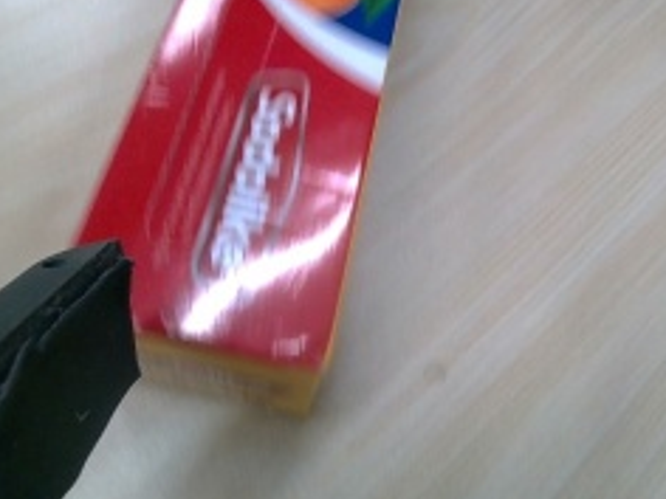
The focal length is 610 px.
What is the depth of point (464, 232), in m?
0.19
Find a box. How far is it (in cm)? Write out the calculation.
Pixel: (229, 190)
Endpoints: (133, 107), (369, 152)
Apparent size = √((369 - 133)² + (152 - 107)²) = 240 px
True size ≈ 6.1 cm
Distance from the camera = focal length × true size / apparent size = 610 × 6.1 / 240 = 15.5 cm
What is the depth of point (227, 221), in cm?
14.3
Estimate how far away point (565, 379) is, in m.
0.17
